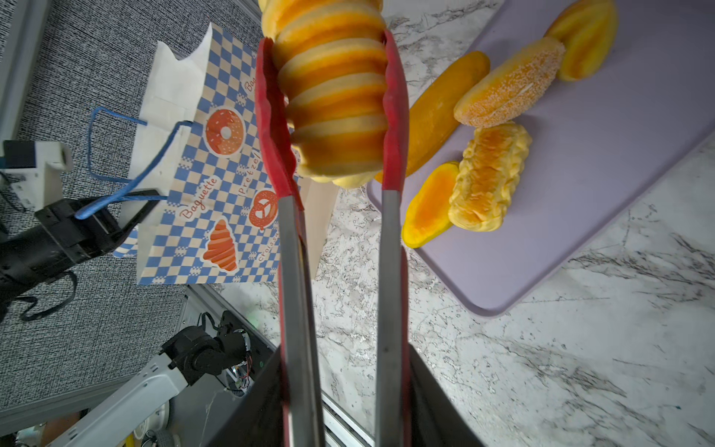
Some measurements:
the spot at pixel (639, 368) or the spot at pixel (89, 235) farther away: The spot at pixel (89, 235)
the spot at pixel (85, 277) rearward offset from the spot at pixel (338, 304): 0.120 m
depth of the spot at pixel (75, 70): 0.493 m
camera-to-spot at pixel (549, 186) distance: 0.302 m
